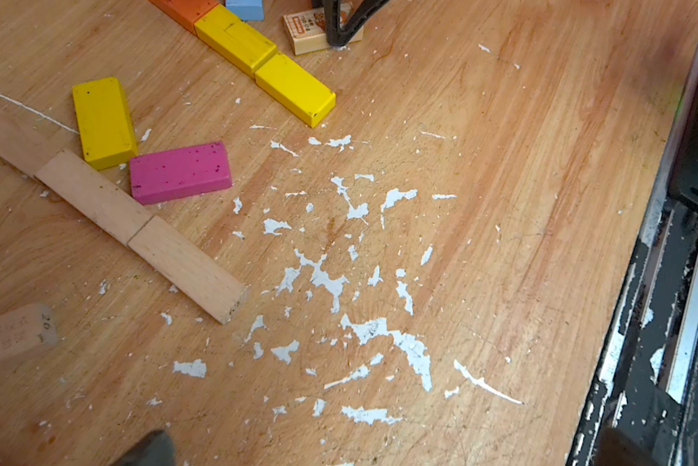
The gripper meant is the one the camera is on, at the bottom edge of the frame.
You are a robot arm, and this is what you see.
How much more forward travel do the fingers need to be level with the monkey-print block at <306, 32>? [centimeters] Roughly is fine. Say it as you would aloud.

thirty-one centimetres

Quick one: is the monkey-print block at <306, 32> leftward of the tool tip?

yes

